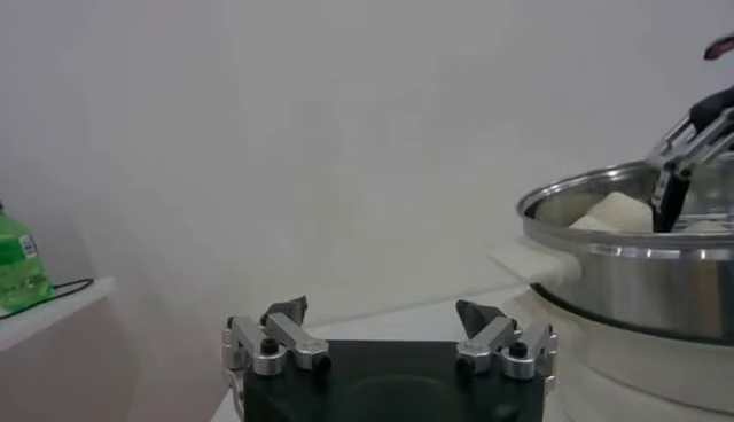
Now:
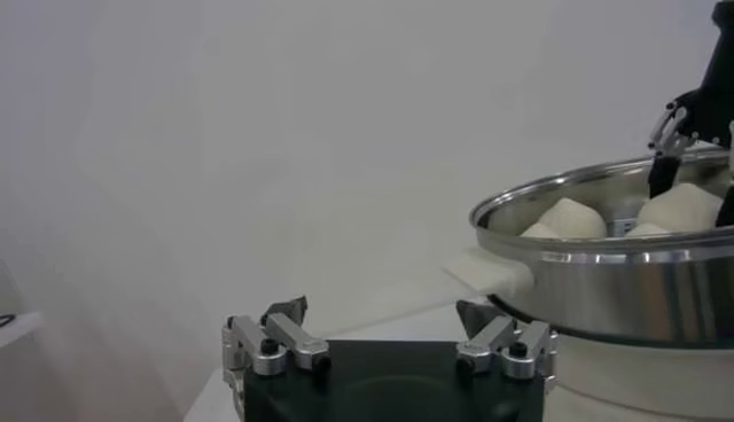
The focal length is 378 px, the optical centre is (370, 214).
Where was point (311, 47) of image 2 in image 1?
[362, 34]
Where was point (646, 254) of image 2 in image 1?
[702, 250]
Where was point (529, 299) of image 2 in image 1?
[575, 290]
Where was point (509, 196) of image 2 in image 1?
[558, 188]
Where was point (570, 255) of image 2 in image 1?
[620, 248]
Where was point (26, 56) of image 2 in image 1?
[103, 45]
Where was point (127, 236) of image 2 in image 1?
[186, 213]
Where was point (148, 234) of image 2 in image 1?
[204, 212]
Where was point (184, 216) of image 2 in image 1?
[237, 196]
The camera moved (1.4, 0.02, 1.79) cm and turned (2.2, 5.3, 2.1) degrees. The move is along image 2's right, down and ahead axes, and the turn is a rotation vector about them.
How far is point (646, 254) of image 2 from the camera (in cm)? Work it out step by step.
Match in image 1: (702, 250)
Lens distortion: small
Corrected for the turn = (702, 250) rotated by (-2.2, -5.3, -2.1) degrees = (647, 251)
Disparity in y = 251 - 254 = -3 px, too small to triangulate
Depth ≈ 23.4 cm
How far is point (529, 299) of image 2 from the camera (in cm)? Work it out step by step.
Match in image 1: (575, 290)
Lens distortion: small
Corrected for the turn = (575, 290) rotated by (-2.2, -5.3, -2.1) degrees = (536, 295)
Disparity in x = 536 - 529 = 7 px, too small to triangulate
Depth ≈ 29.8 cm
